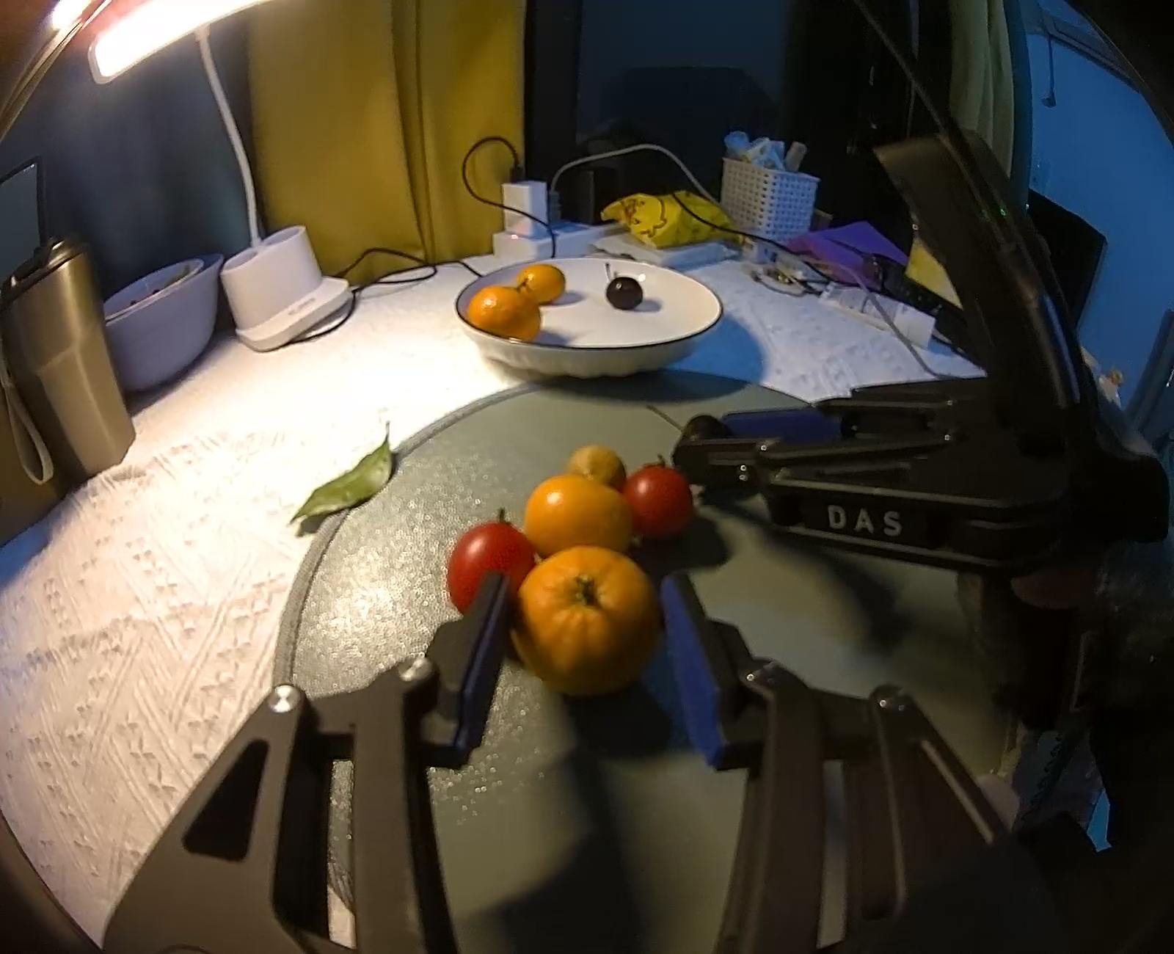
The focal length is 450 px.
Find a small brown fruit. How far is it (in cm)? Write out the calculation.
Pixel: (596, 464)
Opposite edges: (572, 454), (625, 473)
Apparent size = √((625 - 572)² + (473 - 454)²) = 56 px
True size ≈ 2.2 cm
Depth = focal length · true size / apparent size = 450 · 2.2 / 56 = 17.7 cm
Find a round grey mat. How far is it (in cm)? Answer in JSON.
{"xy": [412, 478], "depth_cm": 19.2}
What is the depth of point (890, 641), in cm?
13.7
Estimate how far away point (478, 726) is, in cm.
7.5
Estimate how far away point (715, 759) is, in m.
0.065
